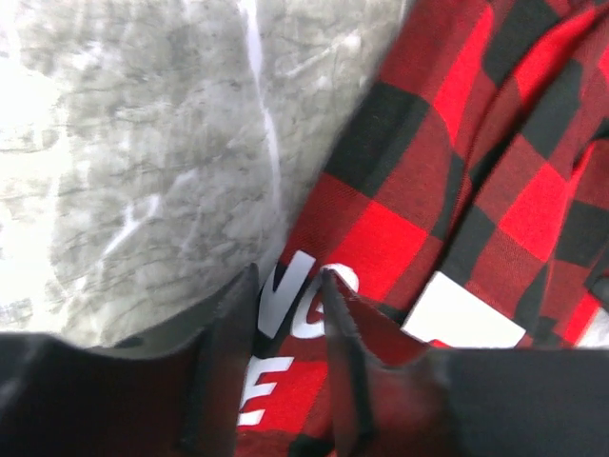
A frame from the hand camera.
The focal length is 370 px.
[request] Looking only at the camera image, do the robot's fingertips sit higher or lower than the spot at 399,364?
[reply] higher
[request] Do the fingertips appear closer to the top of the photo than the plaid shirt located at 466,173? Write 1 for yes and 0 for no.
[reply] 0
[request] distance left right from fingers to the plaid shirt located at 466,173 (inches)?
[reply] right: 3.1
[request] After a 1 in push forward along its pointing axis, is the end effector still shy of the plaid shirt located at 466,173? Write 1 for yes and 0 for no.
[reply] 1
